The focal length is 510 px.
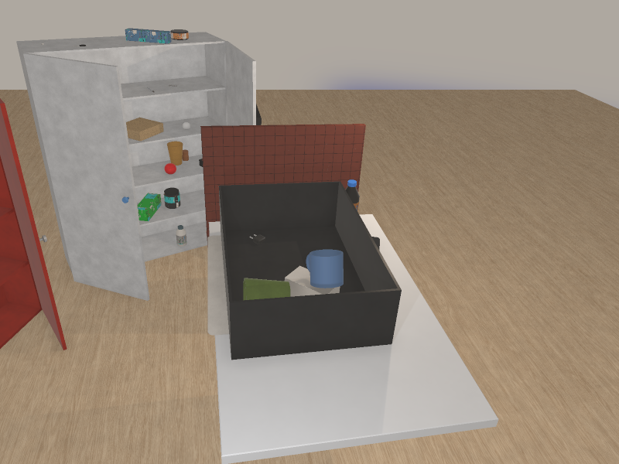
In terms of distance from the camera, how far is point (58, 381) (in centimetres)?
202.4

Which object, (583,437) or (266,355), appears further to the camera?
(583,437)

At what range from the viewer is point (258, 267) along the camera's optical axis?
1.54 m

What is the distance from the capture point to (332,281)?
4.187 feet

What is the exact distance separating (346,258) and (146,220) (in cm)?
144.9

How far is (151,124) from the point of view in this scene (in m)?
2.54

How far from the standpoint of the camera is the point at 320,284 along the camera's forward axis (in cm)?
127.9

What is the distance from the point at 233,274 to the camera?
150.2 cm

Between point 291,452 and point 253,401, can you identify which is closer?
point 291,452

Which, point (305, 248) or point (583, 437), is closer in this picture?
point (305, 248)

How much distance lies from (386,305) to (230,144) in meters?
0.94

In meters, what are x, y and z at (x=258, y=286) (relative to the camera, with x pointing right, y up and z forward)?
(-0.130, -0.137, 1.290)

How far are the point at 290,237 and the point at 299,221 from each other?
3.11 inches

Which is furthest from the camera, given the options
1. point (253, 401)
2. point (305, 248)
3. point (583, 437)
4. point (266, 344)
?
point (583, 437)

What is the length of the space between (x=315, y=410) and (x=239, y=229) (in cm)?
77.4

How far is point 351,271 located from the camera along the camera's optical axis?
155.1cm

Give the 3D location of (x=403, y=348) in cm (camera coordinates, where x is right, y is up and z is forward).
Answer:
(23.4, -29.0, 127.7)

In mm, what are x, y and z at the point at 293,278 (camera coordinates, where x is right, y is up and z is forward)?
(-42, -122, 1359)

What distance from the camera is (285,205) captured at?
1705mm

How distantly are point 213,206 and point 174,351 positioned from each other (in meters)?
0.68

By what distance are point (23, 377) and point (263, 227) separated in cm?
118.3

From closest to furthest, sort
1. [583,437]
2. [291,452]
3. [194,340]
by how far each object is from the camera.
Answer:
[291,452]
[583,437]
[194,340]

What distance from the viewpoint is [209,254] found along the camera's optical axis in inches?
62.68
